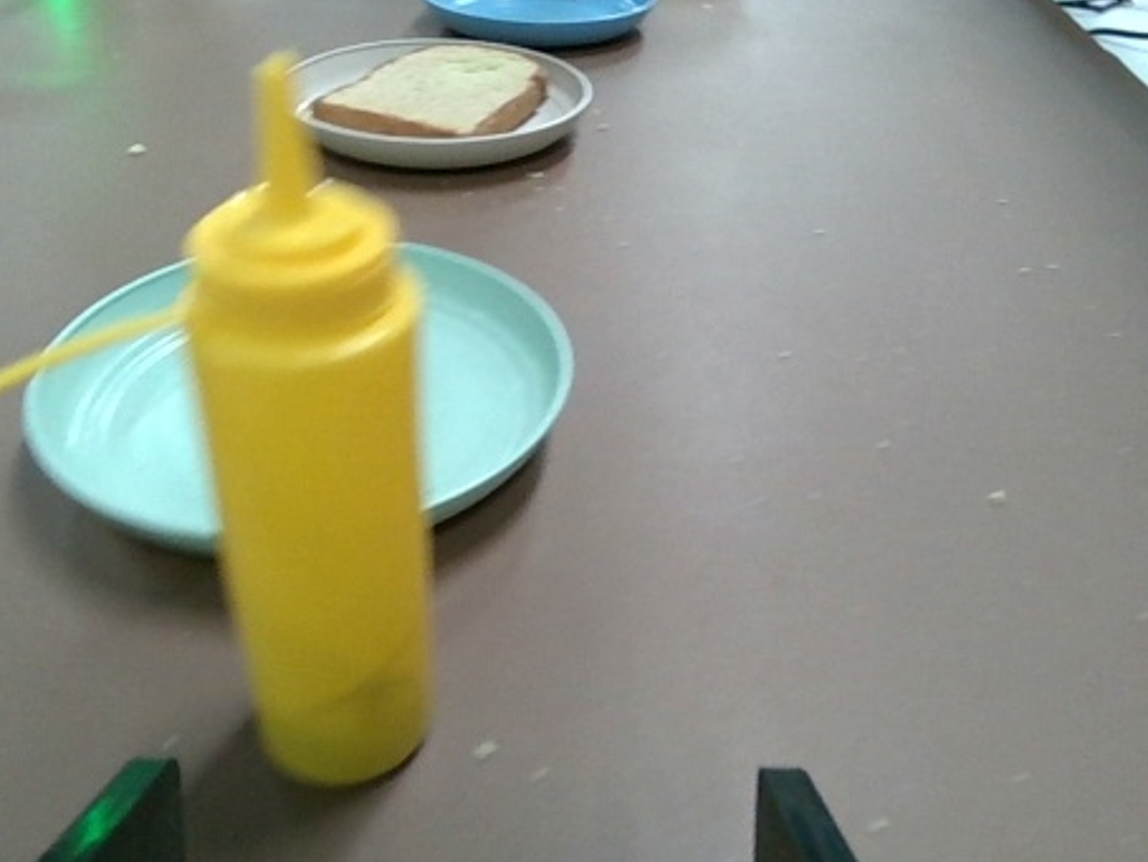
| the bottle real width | 4.0 centimeters |
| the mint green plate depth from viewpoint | 35.9 centimeters |
